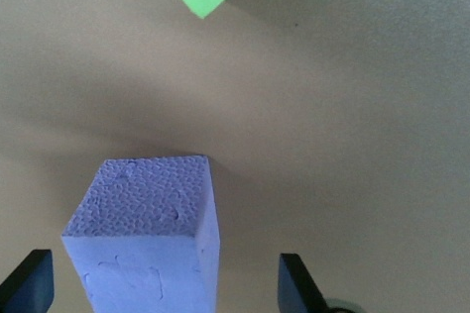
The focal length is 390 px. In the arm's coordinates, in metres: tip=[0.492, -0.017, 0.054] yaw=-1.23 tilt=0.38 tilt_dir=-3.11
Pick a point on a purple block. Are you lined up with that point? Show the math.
Purple block: at (148, 252)
Going straight down, the gripper lands at: (167, 268)
Error right in the picture: about -0.007 m
Error up in the picture: about 0.009 m
Picture right, in the arm's axes = (cos(yaw), sin(yaw)) = (cos(-1.23), sin(-1.23)) = (0.334, -0.942)
Picture up, in the arm's axes = (-sin(yaw), cos(yaw)) = (0.942, 0.334)
Move = error right * picture right + error up * picture up = -0.007 * (0.334, -0.942) + 0.009 * (0.942, 0.334) = (0.006, 0.010) m
Target = tip + move = (0.492, -0.017) + (0.006, 0.010) = (0.498, -0.007) m
Length of the move = sqrt(0.006^2 + 0.010^2) = 0.012 m
Lined up (within 0.02 m)? 0.012 < 0.02, so yes
